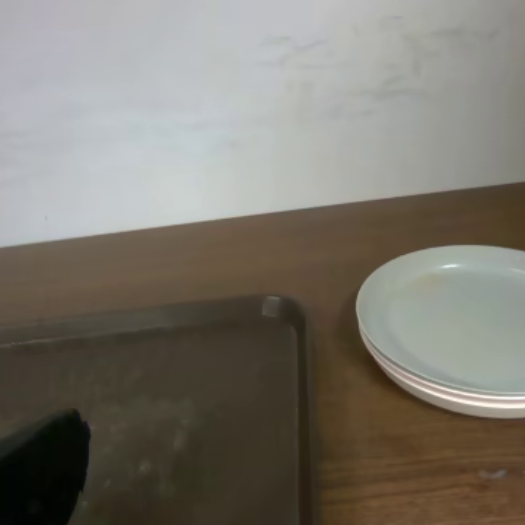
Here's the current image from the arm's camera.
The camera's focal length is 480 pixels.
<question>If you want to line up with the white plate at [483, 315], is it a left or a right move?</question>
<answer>right</answer>
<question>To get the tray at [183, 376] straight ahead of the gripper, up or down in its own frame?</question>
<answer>down</answer>
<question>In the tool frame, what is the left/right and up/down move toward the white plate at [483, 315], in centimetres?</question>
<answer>right by 13.8 and down by 12.7</answer>
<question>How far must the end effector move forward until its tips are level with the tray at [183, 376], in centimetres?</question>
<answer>22.4</answer>
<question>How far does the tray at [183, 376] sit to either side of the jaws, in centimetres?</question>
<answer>left by 9.9</answer>
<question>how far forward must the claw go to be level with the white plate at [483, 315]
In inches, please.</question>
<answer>10.1</answer>
